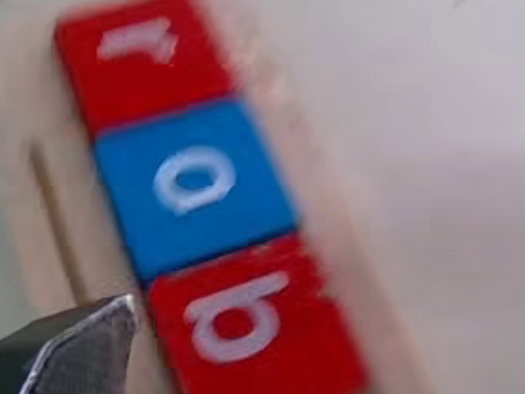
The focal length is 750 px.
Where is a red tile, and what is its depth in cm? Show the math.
Pixel: (247, 322)
Edge pixels: (174, 368), (336, 308)
Span in the image = √((336 - 174)² + (368 - 308)²) = 173 px
Real span ≈ 3.0 cm
Distance = focal length · real span / span in the image = 750 · 3.0 / 173 = 13.0 cm
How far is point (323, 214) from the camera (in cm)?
15.1
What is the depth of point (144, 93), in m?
0.144
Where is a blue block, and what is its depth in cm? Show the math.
Pixel: (198, 192)
Edge pixels: (115, 211), (267, 157)
Span in the image = √((267 - 115)² + (211 - 157)²) = 161 px
Real span ≈ 3.0 cm
Distance = focal length · real span / span in the image = 750 · 3.0 / 161 = 14.0 cm
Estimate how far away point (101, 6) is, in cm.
15.0
